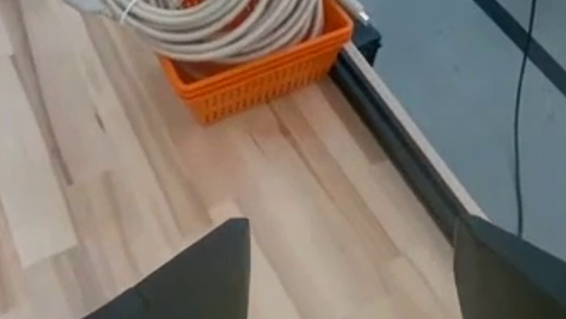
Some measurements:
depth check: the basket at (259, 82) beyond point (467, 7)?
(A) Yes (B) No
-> B
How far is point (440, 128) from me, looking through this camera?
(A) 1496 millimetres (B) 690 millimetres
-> A
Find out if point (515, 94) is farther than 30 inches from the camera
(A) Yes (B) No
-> A
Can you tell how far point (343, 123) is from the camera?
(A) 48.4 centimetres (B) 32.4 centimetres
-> A
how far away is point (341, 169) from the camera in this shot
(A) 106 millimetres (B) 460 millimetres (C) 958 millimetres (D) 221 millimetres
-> B
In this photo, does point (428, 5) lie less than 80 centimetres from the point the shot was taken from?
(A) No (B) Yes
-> A
